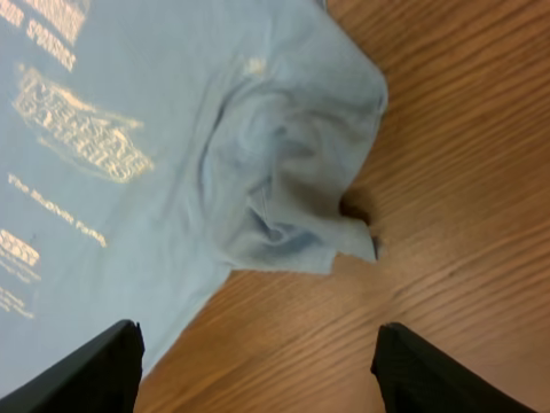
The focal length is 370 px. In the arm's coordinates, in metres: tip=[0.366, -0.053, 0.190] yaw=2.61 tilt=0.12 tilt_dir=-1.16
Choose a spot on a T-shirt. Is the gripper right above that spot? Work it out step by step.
T-shirt: pixel (135, 137)
Going straight down, the gripper lands at: (284, 159)
Error right in the picture ≈ -0.115 m
Error up in the picture ≈ 0.014 m
Picture right, in the arm's axes = (cos(yaw), sin(yaw)) = (cos(2.61), sin(2.61)) = (-0.862, 0.507)
Picture up, in the arm's axes = (-sin(yaw), cos(yaw)) = (-0.507, -0.862)
Move = error right · picture right + error up · picture up = -0.115 · (-0.862, 0.507) + 0.014 · (-0.507, -0.862) = (0.092, -0.070) m
Goal = tip + move = (0.366, -0.053) + (0.092, -0.070) = (0.458, -0.123) m
Distance to move = √(0.092² + (-0.070)²) = 0.116 m
Lined up (within 0.02 m)? 0.116 ≥ 0.02, so no
